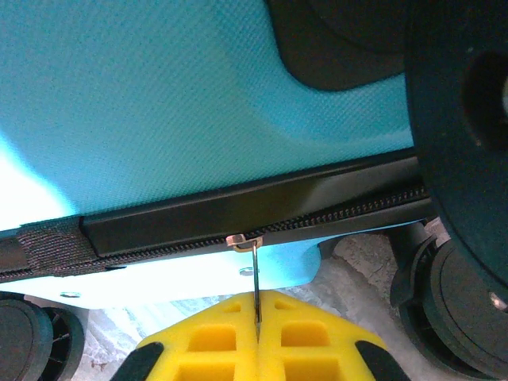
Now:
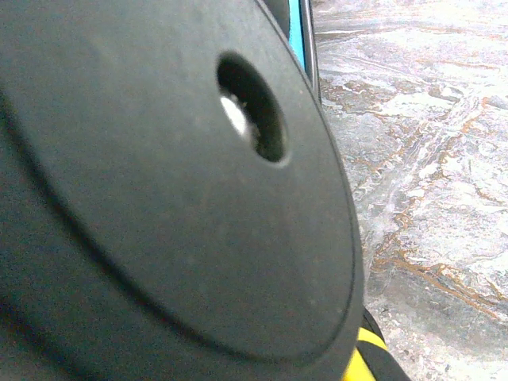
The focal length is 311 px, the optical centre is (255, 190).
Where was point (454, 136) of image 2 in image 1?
out of view
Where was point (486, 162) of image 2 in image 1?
out of view
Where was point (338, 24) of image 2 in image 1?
out of view
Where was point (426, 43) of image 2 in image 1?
out of view
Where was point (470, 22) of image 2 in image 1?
out of view
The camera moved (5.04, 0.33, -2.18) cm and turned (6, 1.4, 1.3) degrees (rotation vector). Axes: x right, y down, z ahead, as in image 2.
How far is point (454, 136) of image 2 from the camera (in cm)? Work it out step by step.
Match in image 1: out of view, so can't triangulate
Estimated depth ≈ 23.4 cm
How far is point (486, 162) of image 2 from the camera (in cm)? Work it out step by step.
Match in image 1: out of view, so can't triangulate
Estimated depth ≈ 21.4 cm
